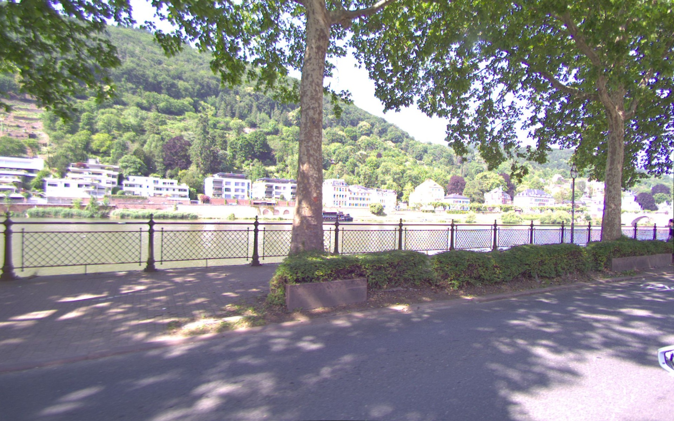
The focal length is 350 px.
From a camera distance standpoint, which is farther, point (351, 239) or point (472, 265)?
point (351, 239)

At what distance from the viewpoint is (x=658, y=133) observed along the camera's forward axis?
2092 centimetres

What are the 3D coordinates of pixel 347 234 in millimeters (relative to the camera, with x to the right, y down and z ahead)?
(240, 635, 10728)

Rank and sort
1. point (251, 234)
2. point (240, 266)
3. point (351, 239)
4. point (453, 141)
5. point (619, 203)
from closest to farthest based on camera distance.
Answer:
1. point (240, 266)
2. point (251, 234)
3. point (351, 239)
4. point (619, 203)
5. point (453, 141)

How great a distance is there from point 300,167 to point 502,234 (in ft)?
37.0

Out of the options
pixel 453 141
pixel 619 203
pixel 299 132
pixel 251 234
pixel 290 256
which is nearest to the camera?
pixel 290 256

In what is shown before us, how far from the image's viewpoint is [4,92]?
333 inches

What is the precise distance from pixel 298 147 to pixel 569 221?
15514 millimetres

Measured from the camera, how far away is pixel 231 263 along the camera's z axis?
8941mm

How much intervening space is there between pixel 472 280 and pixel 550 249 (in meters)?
3.05

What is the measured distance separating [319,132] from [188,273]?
14.0 feet

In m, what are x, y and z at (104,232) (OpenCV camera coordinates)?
(-5.22, 0.41, 7.66)

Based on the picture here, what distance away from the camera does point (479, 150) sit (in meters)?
17.7

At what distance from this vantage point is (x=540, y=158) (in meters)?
17.3

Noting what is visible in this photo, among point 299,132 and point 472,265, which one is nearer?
point 299,132

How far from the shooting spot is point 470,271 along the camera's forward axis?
25.1 ft

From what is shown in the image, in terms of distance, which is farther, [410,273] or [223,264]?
[223,264]

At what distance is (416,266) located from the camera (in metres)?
6.98

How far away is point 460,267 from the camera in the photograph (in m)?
7.60

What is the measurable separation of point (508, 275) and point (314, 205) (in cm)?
516

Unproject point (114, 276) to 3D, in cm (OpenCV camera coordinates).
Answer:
(-466, 126, 717)

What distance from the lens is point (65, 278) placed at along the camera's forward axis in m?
6.90

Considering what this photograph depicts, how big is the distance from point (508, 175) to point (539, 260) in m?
9.22
